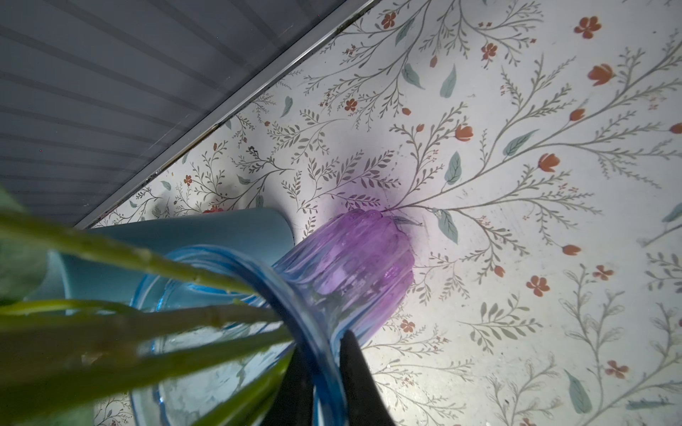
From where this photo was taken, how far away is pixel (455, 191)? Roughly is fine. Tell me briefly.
Pixel (455, 191) sits 10 inches from the camera.
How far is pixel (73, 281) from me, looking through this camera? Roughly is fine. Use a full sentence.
Seen from the camera, pixel (73, 281) lies at a depth of 5 inches.
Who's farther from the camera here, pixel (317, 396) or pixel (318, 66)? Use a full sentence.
Of the pair pixel (317, 396) and pixel (318, 66), the one farther out is pixel (318, 66).
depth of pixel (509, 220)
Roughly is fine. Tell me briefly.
The photo places pixel (509, 220) at a depth of 9 inches.
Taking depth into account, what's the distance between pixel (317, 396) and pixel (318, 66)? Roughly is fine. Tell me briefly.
The Euclidean distance from pixel (317, 396) to pixel (318, 66) measures 13 inches.
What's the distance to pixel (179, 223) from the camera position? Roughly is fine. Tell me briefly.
Pixel (179, 223) is at a depth of 8 inches.
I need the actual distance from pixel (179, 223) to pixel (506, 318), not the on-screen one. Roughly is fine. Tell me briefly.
From pixel (179, 223) to pixel (506, 318) it is 12 inches.
